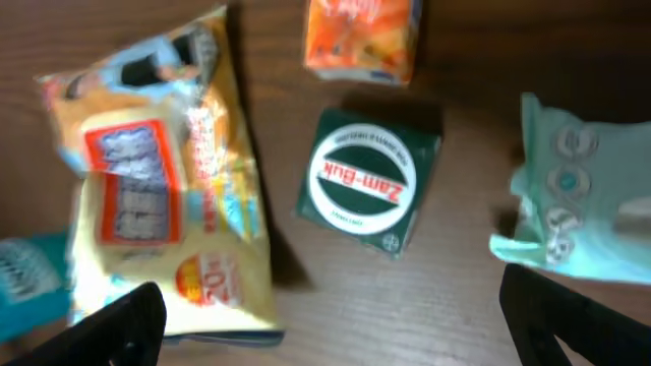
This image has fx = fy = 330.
Question: If the pale green wipes pack were pushed directly away from the centre of the photo, which way would it move in the image, right or left?
Answer: right

Question: To move the pale green wipes pack closer to the middle of the picture, which way would it have to go, right or left?
Answer: left

